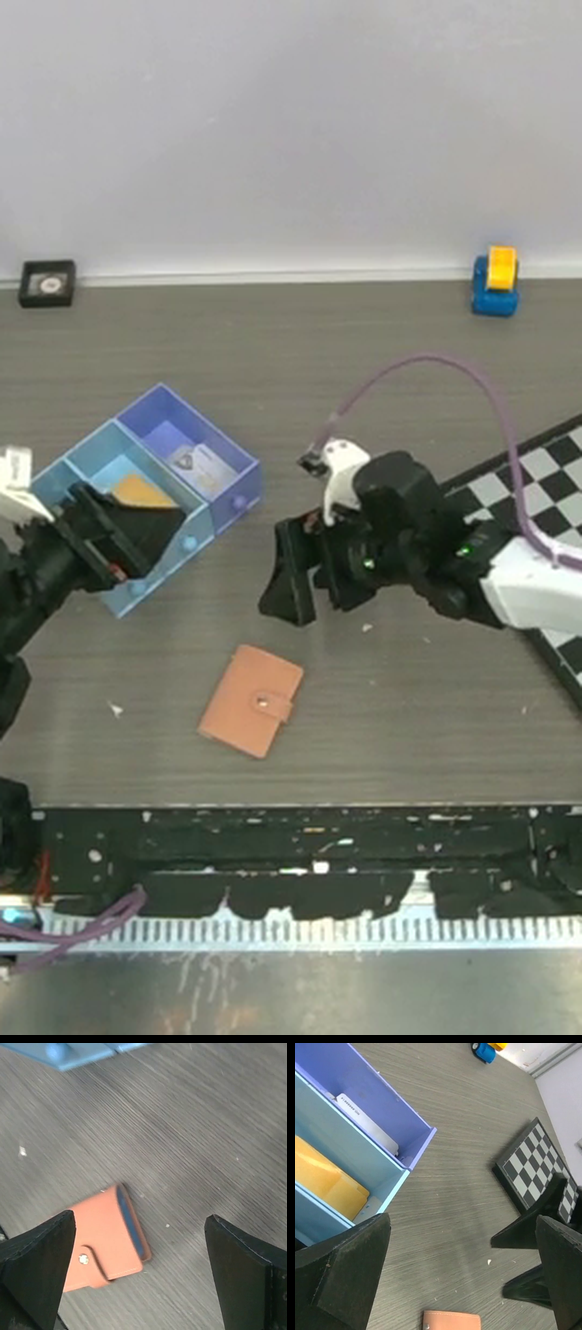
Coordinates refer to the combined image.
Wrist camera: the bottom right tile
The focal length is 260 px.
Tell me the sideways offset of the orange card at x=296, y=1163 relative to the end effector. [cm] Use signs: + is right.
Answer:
-14.5
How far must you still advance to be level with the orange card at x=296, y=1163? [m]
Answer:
0.079
